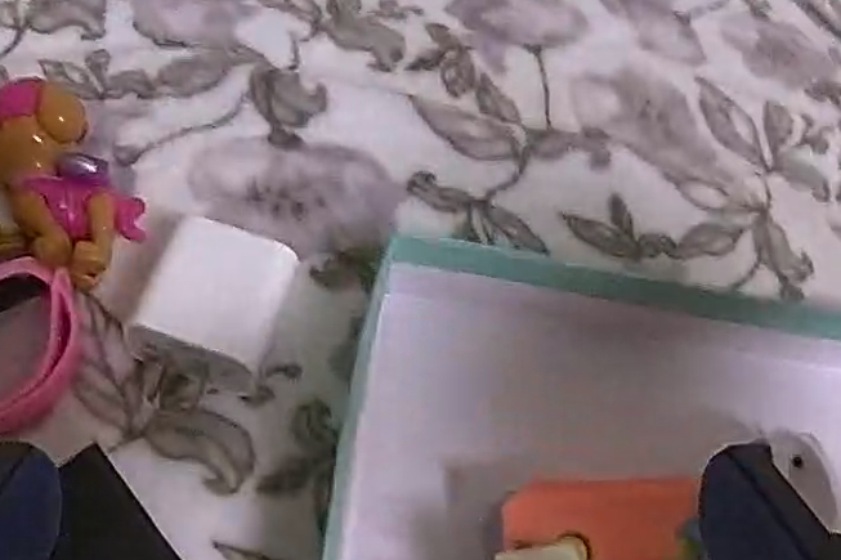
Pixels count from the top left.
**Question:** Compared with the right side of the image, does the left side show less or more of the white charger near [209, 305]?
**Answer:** More

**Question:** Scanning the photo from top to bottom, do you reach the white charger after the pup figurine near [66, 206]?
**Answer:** Yes

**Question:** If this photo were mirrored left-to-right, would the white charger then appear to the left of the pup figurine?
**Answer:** Yes

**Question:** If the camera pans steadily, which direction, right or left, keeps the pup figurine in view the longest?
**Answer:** Left

